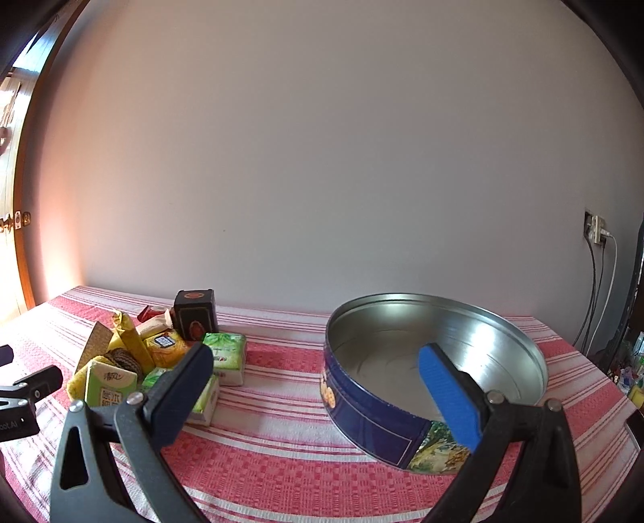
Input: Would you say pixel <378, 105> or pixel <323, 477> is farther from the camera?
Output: Pixel <378, 105>.
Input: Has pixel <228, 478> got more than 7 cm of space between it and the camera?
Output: Yes.
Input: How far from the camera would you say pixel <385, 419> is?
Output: Around 14.3 cm.
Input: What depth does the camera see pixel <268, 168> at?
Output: Around 37.1 cm.
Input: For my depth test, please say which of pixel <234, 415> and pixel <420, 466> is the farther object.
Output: Pixel <234, 415>.
